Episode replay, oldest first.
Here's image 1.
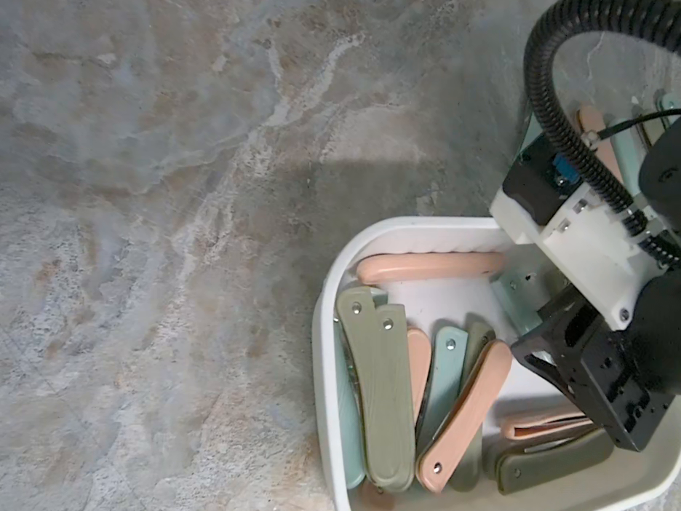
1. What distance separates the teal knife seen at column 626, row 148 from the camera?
38.7 cm
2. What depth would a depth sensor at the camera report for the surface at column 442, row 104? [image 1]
34.6 cm
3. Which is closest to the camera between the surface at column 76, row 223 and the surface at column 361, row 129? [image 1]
the surface at column 76, row 223
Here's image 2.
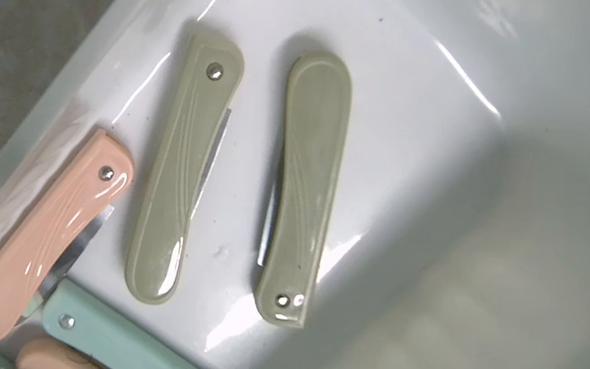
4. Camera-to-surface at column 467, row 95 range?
19.0 cm
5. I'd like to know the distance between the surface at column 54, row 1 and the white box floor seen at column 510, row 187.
17.9 cm
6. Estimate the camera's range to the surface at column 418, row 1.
17.6 cm
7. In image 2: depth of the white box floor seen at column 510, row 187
20.3 cm
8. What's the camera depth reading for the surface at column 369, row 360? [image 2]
21.0 cm
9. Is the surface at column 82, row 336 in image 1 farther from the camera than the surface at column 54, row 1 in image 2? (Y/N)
Y
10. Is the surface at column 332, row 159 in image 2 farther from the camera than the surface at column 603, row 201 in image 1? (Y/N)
N
